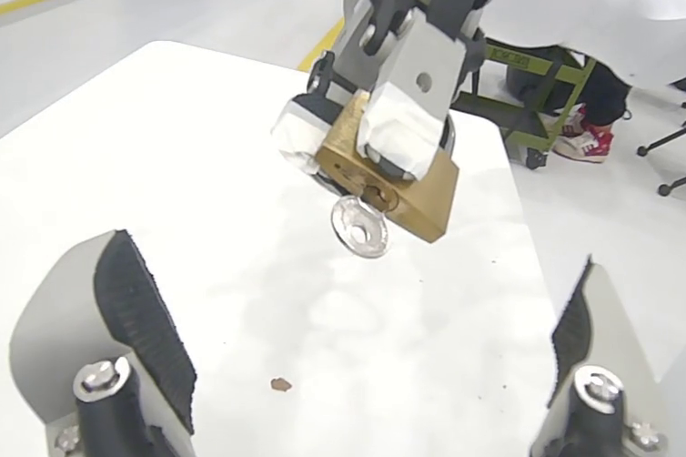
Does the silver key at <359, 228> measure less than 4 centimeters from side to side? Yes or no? yes
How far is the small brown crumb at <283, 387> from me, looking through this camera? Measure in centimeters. roughly 30.6 centimeters
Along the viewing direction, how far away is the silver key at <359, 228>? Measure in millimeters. roughly 119 millimeters
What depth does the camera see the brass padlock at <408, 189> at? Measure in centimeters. roughly 12.6 centimeters
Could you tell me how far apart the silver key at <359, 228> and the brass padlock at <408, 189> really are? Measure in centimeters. roughly 1.9 centimeters
